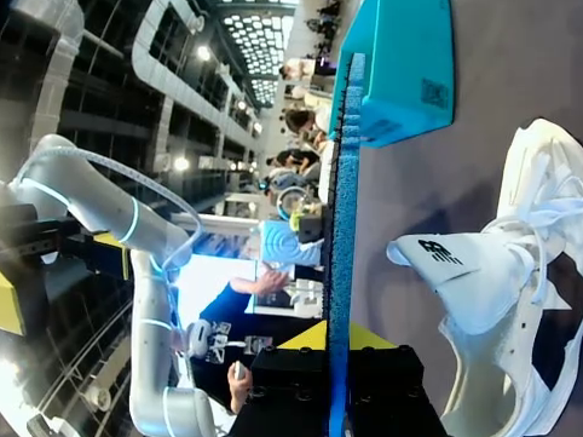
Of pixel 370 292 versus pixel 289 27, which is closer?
pixel 370 292

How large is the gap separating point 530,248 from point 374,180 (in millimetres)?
587

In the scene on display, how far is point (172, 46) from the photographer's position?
4992 millimetres

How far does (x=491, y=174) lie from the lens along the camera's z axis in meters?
0.231

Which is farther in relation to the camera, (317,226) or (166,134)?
(166,134)

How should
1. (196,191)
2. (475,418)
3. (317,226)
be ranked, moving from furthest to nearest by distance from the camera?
1. (196,191)
2. (317,226)
3. (475,418)

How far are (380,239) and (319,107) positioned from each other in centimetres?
195.5

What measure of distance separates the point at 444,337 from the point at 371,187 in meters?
0.475

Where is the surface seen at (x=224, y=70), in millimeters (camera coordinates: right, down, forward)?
(-2328, -4640, 6966)

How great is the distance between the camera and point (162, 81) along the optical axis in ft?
16.792

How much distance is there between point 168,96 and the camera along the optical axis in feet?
18.250

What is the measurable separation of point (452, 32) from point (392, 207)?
395mm

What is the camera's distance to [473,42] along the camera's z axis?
9.41 inches

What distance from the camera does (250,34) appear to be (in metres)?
6.091

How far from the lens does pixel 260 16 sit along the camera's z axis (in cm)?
558.8

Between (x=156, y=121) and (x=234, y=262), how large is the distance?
5452 mm

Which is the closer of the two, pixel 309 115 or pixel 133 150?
pixel 309 115

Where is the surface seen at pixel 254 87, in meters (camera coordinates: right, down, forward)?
(-1.306, -4.078, 7.246)

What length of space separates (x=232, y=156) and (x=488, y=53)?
26.040 feet

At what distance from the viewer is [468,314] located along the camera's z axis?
8.3cm

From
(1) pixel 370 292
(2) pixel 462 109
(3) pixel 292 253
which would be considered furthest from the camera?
(3) pixel 292 253

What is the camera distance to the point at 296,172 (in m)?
3.609

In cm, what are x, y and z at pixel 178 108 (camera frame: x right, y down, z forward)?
(-320.4, -296.4, 604.0)
